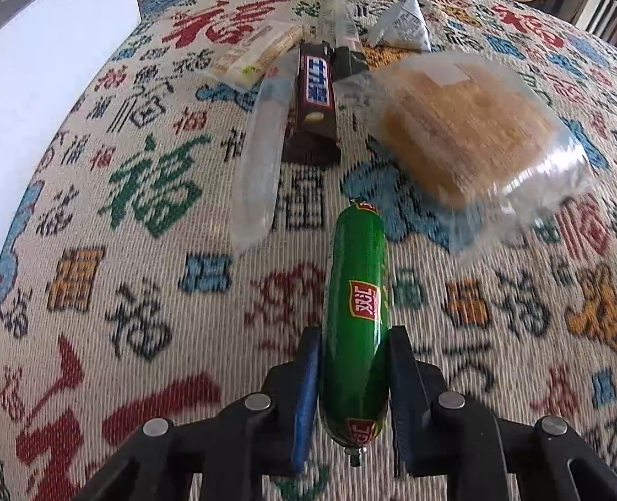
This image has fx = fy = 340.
Question: Along the viewing direction, how far away is point (178, 400)?
Answer: 11.9 centimeters

Question: which one closer to camera, point (278, 460) or point (220, 226)?
Answer: point (278, 460)

Question: How far is it from point (463, 172) over to point (610, 76)?
Answer: 45.2 centimeters

Question: Identify the one closer to the camera: point (490, 106) or point (610, 76).
Answer: point (490, 106)

Question: In this picture, how far from the camera is point (139, 390)?
Answer: 12.0 centimeters

Question: camera to point (463, 172) distance pls
Answer: 12.4 centimeters

